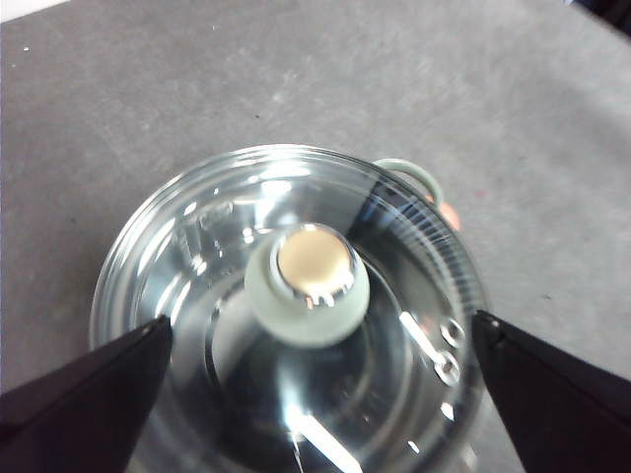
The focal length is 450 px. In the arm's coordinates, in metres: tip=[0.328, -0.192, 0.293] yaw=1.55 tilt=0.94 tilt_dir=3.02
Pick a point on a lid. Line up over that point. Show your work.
Lid: at (318, 291)
Spot straight below the gripper: (281, 445)
Gap right in the picture: about 0.009 m
Gap up in the picture: about 0.051 m
Picture right, in the arm's axes = (cos(yaw), sin(yaw)) = (cos(1.55), sin(1.55)) = (0.021, 1.000)
Picture up, in the arm's axes = (-sin(yaw), cos(yaw)) = (-1.000, 0.021)
Move = gap right * picture right + gap up * picture up = 0.009 * (0.021, 1.000) + 0.051 * (-1.000, 0.021) = (-0.051, 0.010) m
Target = tip + move = (0.328, -0.192) + (-0.051, 0.010) = (0.277, -0.182) m
Distance to move = sqrt((-0.051)^2 + 0.010^2) = 0.052 m
Lined up before moving (within 0.02 m)? 0.052 >= 0.02, so no
